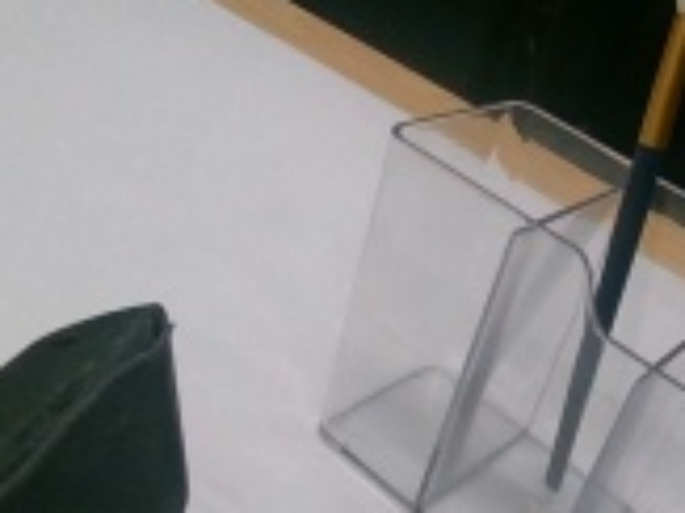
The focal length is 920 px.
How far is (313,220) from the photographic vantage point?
38.7 cm

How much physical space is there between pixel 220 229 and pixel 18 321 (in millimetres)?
91

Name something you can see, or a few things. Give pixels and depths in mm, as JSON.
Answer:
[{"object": "brush", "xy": [645, 174], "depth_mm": 238}, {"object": "organizer", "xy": [464, 346], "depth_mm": 230}]

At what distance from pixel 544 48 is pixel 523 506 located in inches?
59.00

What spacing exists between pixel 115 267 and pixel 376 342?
0.117 meters

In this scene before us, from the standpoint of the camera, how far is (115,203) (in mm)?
367

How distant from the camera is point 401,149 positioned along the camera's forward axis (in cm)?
22.7

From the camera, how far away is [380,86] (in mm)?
577

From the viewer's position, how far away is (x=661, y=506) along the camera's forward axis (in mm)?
199

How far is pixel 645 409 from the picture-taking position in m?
0.195

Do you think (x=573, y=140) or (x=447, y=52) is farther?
(x=447, y=52)

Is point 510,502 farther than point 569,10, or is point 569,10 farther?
point 569,10

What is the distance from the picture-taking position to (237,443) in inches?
10.75

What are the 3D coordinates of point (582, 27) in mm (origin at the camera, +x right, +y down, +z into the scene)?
(445, -425, 1652)

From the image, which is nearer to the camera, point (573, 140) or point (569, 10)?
point (573, 140)

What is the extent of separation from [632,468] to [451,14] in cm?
154.0

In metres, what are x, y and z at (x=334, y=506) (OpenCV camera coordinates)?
(-0.001, 0.070, 0.259)

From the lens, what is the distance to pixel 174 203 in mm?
376
